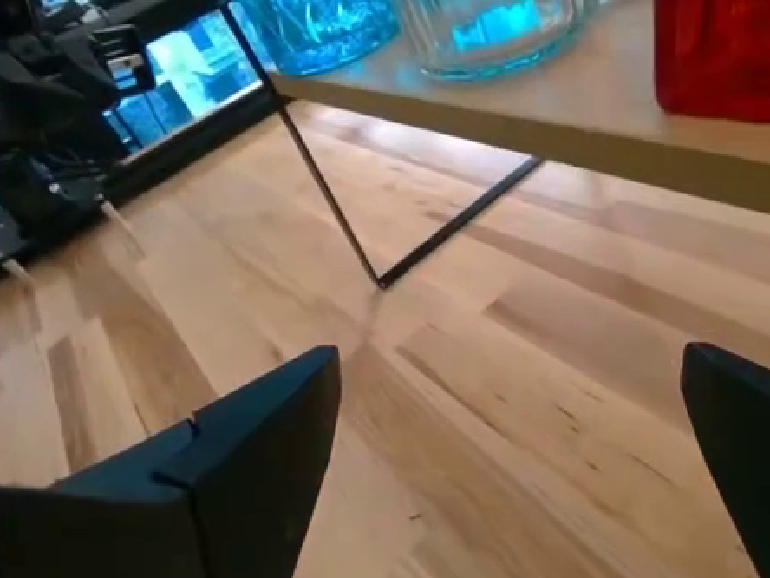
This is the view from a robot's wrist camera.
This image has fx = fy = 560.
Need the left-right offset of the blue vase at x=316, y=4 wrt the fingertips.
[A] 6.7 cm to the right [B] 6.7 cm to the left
B
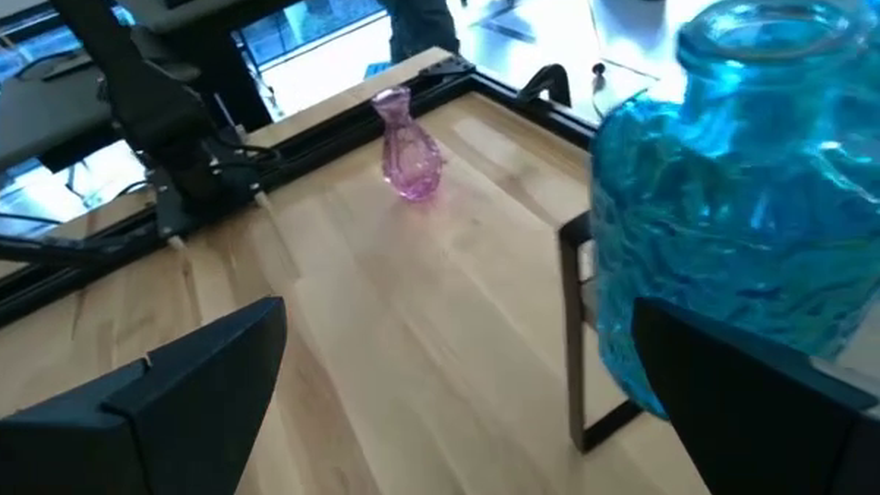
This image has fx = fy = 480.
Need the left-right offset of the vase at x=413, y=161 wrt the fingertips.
1.9 cm to the left.
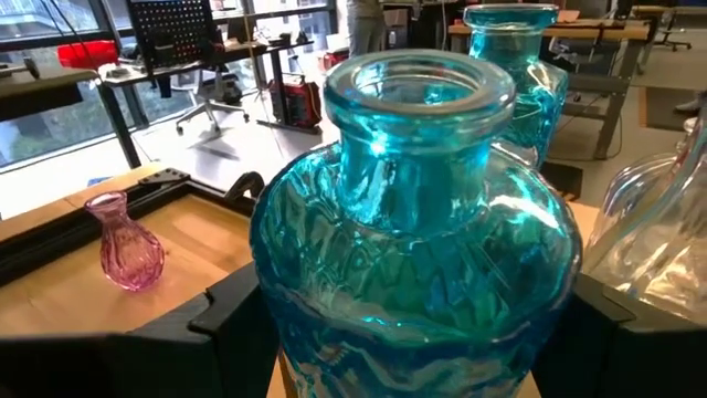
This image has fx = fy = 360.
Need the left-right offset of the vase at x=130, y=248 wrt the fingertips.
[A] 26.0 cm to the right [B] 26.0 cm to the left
B
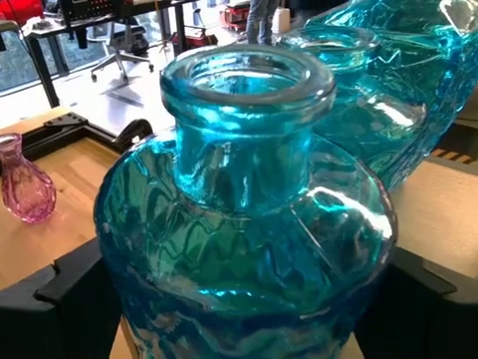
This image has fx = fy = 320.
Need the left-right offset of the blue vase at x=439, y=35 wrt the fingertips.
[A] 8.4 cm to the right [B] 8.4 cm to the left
A
